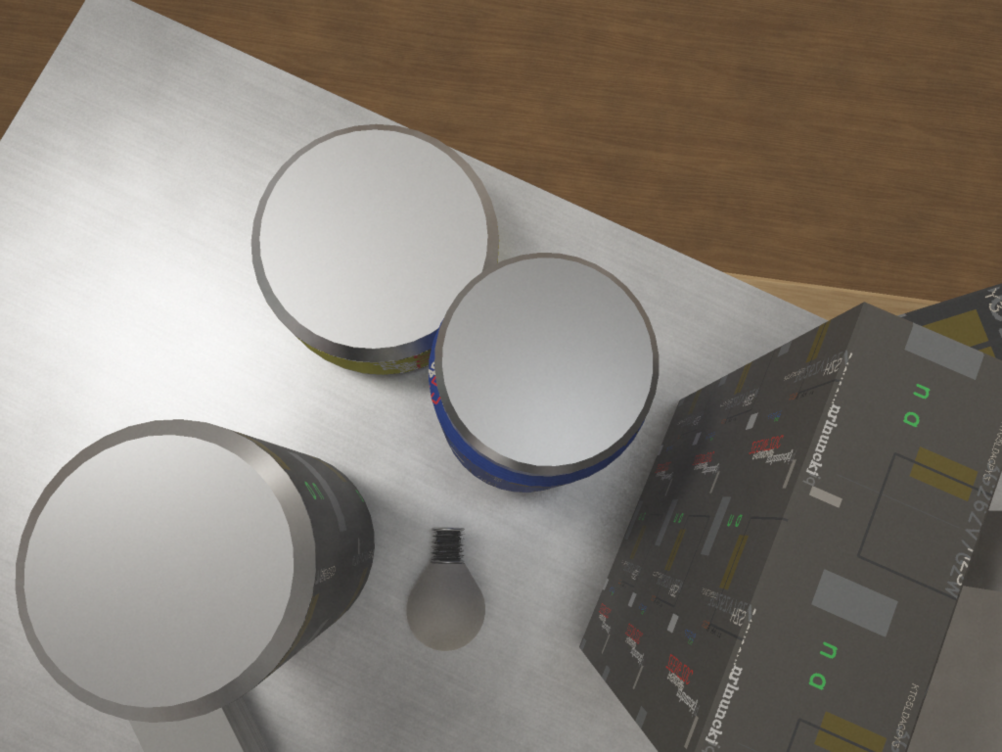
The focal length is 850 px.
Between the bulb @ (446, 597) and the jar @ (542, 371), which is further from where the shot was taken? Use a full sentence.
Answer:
In terms of distance to the camera, between the jar @ (542, 371) and the bulb @ (446, 597) the larger belongs to the bulb.
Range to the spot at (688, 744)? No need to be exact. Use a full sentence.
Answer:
The spot at (688, 744) lies at roughly 6 in from the camera.
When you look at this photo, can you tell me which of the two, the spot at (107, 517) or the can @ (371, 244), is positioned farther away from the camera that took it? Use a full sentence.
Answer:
Comparing the spot at (107, 517) with the can @ (371, 244), the object at greater depth is the can @ (371, 244).
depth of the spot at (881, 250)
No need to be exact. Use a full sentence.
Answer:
From the viewpoint of this photo, the spot at (881, 250) is 43 in away.
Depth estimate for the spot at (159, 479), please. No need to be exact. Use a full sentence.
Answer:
The distance between the lens and the spot at (159, 479) is 7 in.
